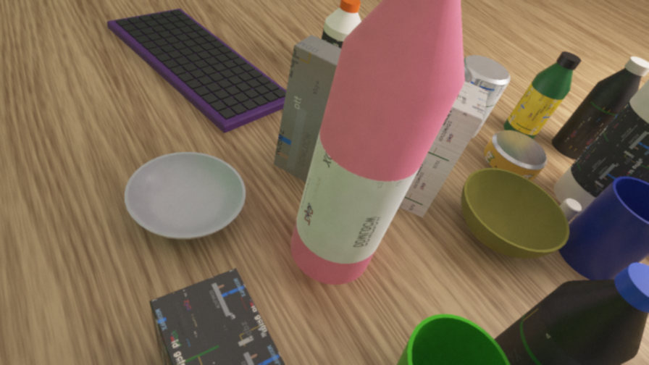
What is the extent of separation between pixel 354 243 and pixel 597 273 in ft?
1.076

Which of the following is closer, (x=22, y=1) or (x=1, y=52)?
(x=1, y=52)

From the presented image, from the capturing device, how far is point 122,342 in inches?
13.23

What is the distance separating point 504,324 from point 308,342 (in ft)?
0.691

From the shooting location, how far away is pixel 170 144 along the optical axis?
0.503m

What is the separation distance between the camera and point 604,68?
987 millimetres

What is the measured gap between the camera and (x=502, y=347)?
0.358 m

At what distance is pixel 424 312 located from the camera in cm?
41.6

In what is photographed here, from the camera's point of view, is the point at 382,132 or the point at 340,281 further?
the point at 340,281

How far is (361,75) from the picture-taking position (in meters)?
0.258

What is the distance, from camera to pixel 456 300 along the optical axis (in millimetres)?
435

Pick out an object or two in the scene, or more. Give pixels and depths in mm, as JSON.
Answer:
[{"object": "keyboard", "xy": [201, 67], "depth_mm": 601}, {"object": "bowl", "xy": [513, 214], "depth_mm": 536}, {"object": "bottle", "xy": [599, 108], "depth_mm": 614}]

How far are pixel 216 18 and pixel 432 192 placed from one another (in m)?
0.525

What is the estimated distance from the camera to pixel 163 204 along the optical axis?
43.4 centimetres

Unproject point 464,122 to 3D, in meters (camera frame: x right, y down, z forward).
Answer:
(0.141, -0.060, 0.408)

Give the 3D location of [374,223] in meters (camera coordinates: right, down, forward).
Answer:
(0.043, 0.035, 0.348)

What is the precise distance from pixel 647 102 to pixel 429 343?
1.288 ft

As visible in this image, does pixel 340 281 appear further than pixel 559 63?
No
